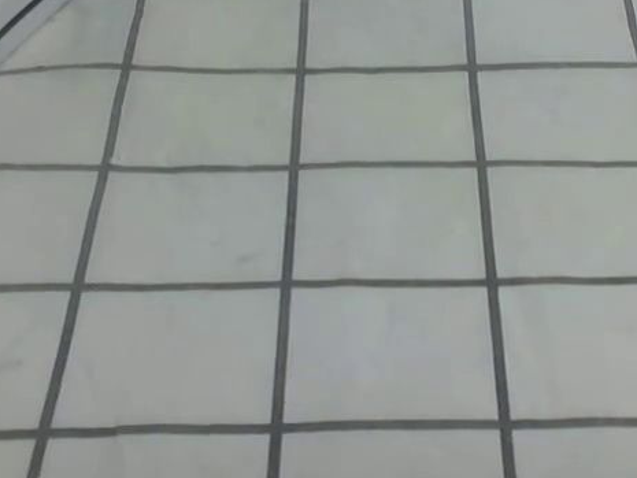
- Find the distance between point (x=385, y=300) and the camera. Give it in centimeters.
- 33.5 cm
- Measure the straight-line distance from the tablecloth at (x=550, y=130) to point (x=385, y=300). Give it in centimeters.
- 8.6 cm
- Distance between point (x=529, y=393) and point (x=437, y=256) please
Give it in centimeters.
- 5.2 cm
